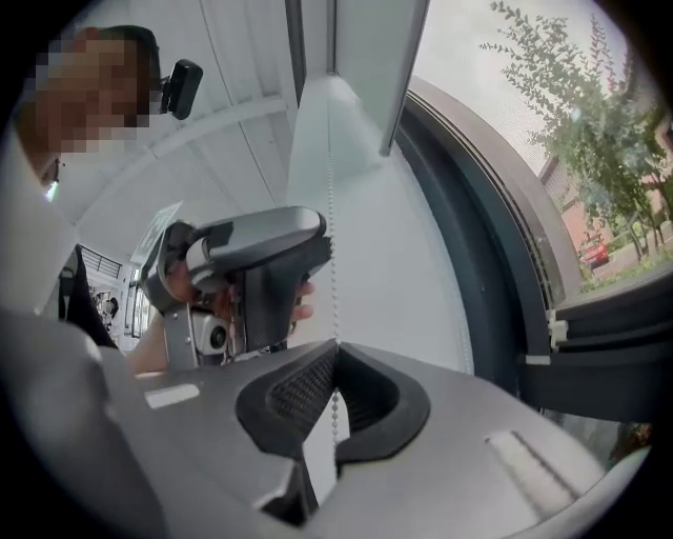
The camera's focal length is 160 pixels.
Distance of point (320, 278) from the lens?
A. 18.6 centimetres B. 29.5 centimetres
A
Which one is more in the foreground, point (267, 302) or point (434, 157)?
A. point (434, 157) B. point (267, 302)
B
Identify the one closer to the camera: point (441, 255) or point (283, 126).
A. point (283, 126) B. point (441, 255)
B
Estimate the camera's range to point (457, 232).
A. 36.0 centimetres B. 9.7 centimetres C. 69.4 centimetres D. 18.7 centimetres
D
What's the depth to point (476, 236)?
A. 3.3 centimetres B. 10.0 centimetres C. 5.7 centimetres D. 17.3 centimetres
D
